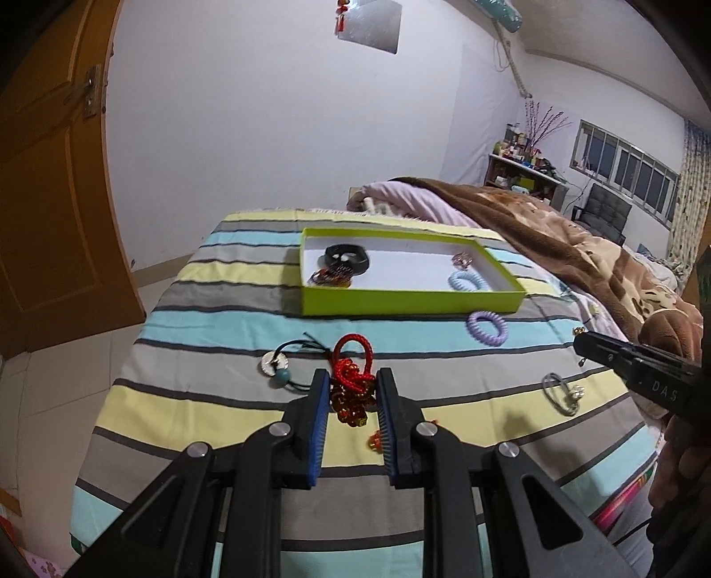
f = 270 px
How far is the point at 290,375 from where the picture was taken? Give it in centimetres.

about 20.7cm

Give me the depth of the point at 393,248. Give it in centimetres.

about 39.8cm

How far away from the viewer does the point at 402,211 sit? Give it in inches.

about 29.0in

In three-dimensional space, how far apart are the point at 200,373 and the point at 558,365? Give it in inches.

about 14.5in

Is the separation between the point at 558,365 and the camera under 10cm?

no

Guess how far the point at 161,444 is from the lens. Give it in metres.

about 0.139m

